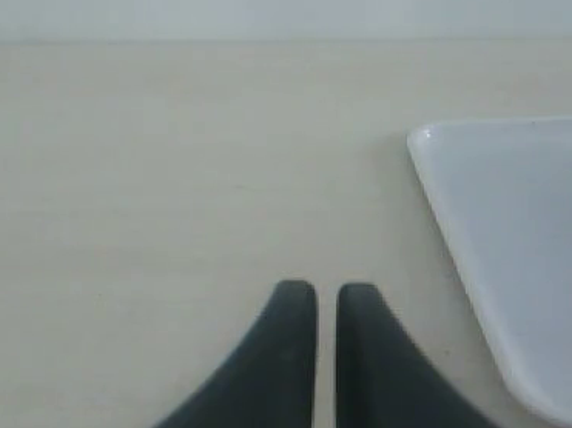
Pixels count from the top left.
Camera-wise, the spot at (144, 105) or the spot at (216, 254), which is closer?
The spot at (216, 254)
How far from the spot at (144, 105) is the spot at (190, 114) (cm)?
3.8 centimeters
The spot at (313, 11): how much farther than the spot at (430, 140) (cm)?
14.5 centimeters
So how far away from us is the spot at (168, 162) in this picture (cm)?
50.2 centimeters
